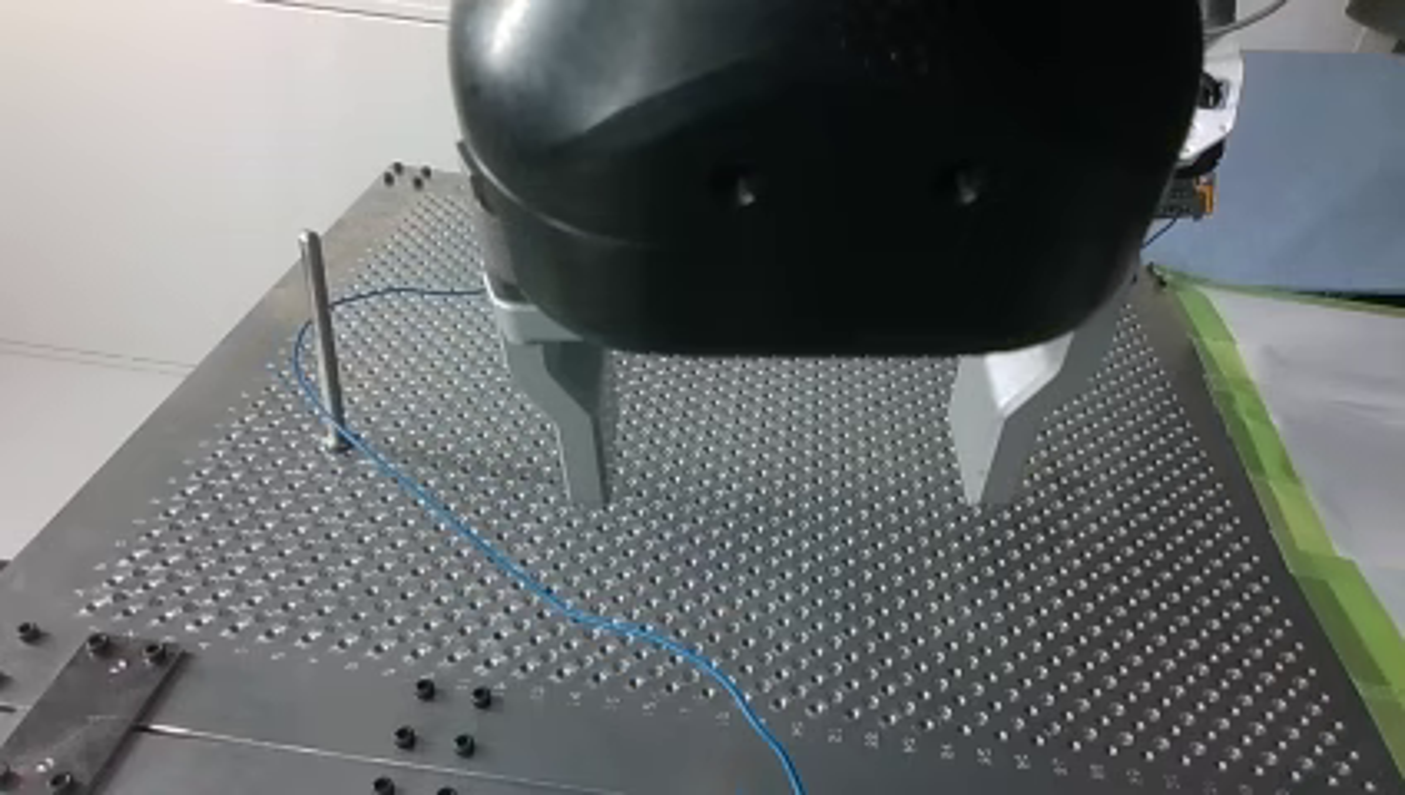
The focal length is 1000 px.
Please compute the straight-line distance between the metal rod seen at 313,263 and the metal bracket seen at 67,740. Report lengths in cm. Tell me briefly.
My estimate is 28.5 centimeters.

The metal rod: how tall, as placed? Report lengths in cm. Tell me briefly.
It stands 15.4 centimeters high.

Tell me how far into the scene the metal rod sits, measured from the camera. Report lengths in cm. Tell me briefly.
I'd say 60.4 centimeters.

